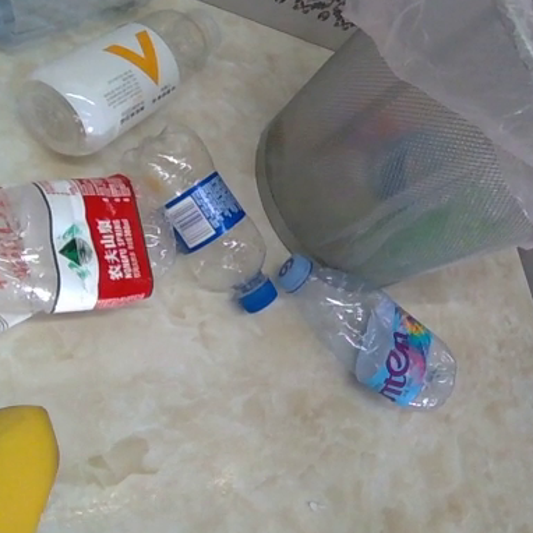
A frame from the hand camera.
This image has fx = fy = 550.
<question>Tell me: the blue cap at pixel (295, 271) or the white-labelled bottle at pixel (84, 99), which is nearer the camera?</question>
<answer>The white-labelled bottle</answer>
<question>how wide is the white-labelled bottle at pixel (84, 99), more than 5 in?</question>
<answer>Nope</answer>
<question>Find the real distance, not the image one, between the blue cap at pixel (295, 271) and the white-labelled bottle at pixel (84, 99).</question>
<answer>~203 mm</answer>
